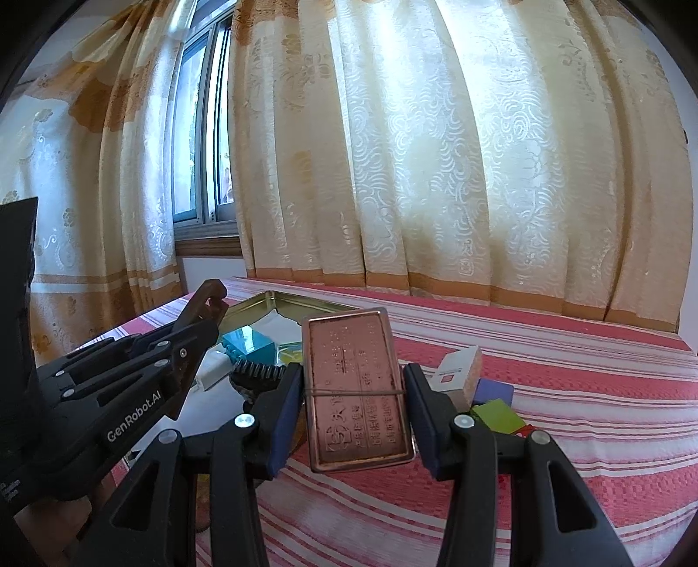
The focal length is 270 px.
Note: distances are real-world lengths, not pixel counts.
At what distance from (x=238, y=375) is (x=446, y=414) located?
17.8 centimetres

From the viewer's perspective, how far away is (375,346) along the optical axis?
0.119 m

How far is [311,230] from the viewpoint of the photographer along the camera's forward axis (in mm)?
548

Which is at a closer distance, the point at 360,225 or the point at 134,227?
the point at 360,225

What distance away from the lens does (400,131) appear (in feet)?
1.442

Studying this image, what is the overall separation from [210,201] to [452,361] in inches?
37.36

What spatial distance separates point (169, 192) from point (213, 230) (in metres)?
0.254

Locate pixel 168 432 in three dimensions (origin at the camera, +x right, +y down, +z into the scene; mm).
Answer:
(-58, 42, 63)

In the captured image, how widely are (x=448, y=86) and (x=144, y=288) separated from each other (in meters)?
1.121

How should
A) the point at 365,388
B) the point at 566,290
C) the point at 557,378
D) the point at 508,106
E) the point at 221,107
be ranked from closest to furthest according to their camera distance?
the point at 365,388, the point at 557,378, the point at 508,106, the point at 566,290, the point at 221,107

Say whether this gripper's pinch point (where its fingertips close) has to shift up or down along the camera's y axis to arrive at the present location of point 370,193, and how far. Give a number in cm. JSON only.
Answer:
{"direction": "up", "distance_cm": 22.6}

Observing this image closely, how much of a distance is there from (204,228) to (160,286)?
272 mm

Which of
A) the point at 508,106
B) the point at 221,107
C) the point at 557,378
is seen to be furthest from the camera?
the point at 221,107

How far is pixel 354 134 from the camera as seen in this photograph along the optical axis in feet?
1.334

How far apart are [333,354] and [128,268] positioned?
1194 mm

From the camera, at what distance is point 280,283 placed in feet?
2.005

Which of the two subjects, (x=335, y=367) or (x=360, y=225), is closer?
(x=335, y=367)

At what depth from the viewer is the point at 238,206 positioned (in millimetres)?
601

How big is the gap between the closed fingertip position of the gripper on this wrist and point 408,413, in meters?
0.038

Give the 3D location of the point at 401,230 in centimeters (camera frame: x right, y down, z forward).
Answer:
(9.1, -13.0, 48.2)

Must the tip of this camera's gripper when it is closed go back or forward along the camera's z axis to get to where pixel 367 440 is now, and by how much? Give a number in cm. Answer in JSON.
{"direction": "back", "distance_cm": 3.6}

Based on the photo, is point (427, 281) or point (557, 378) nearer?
point (557, 378)

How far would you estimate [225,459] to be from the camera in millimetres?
56

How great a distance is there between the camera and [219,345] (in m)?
0.326

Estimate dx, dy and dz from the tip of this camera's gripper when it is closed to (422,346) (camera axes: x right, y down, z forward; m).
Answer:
(0.090, 0.023, 0.207)

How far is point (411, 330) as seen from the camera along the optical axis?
38.0 cm

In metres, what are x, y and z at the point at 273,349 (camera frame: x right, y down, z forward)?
(-0.086, 0.053, 0.282)
